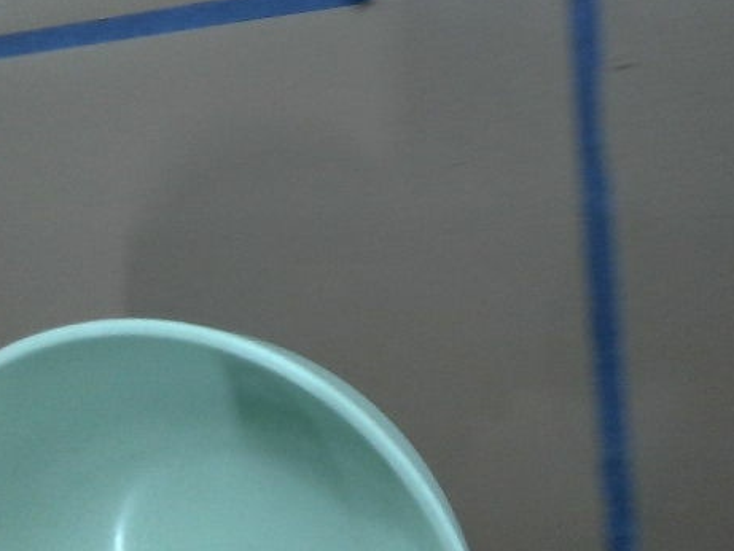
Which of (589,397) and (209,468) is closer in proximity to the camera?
(209,468)

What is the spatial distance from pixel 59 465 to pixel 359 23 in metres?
0.172

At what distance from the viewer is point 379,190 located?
0.263 metres

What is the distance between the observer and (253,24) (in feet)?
0.909

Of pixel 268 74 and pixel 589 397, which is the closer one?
pixel 589 397

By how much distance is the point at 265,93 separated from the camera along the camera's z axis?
10.91 inches

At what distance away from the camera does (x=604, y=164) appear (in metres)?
0.234

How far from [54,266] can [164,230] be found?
5.6 cm

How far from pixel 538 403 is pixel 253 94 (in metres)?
0.153

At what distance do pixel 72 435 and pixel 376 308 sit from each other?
4.29 inches

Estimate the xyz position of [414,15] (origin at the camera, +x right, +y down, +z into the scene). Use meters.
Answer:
(0.017, -0.091, 0.254)

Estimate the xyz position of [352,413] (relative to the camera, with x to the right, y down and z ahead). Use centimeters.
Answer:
(-0.3, 3.3, 17.6)

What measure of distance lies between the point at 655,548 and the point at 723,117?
13.9cm

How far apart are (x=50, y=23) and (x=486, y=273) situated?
211 mm

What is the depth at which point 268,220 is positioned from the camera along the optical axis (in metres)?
0.280

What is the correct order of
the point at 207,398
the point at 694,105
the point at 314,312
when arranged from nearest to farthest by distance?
the point at 207,398, the point at 694,105, the point at 314,312

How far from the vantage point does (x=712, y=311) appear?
226 millimetres

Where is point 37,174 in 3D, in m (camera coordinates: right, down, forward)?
(-0.138, -0.043, 0.318)

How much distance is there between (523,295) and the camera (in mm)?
247

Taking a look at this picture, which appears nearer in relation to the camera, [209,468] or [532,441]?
[209,468]

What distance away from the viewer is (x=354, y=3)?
0.262 metres

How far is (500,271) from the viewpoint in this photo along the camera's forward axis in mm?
249

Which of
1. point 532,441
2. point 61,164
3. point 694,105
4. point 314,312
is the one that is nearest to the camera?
point 694,105
